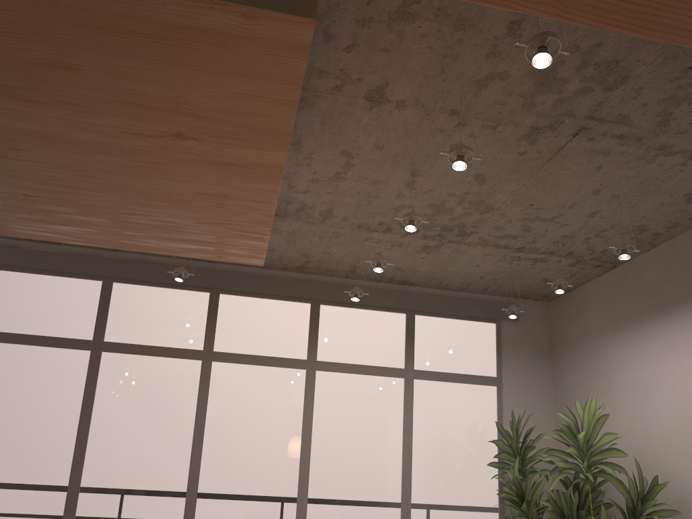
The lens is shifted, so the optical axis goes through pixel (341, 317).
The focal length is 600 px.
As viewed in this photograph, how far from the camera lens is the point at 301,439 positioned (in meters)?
5.76

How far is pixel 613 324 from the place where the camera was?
18.2 ft

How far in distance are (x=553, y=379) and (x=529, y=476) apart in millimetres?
1082

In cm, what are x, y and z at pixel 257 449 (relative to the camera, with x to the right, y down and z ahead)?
(-80, 125, 566)

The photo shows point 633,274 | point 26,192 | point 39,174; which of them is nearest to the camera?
point 39,174

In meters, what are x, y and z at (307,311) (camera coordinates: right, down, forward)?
(-0.35, -0.06, 6.10)

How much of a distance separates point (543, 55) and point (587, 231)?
288 centimetres

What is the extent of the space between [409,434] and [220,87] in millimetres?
4537

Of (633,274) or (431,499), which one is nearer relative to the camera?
(633,274)

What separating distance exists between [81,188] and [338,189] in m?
1.98

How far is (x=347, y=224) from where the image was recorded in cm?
495

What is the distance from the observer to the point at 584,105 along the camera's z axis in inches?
129

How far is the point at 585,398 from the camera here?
5.84 m

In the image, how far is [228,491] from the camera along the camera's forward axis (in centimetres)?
552

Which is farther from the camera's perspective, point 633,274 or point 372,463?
point 372,463

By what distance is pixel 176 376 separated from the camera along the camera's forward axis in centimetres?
569

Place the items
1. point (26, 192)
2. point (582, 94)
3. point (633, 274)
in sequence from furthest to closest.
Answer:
point (633, 274) → point (582, 94) → point (26, 192)

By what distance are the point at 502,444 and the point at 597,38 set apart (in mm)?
3814

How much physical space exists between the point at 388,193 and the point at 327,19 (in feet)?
5.72

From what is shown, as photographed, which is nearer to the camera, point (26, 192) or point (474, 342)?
point (26, 192)

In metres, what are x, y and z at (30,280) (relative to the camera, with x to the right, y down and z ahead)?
(-2.94, -0.35, 5.64)

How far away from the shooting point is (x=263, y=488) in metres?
5.59

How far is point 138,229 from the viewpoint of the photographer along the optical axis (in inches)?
130
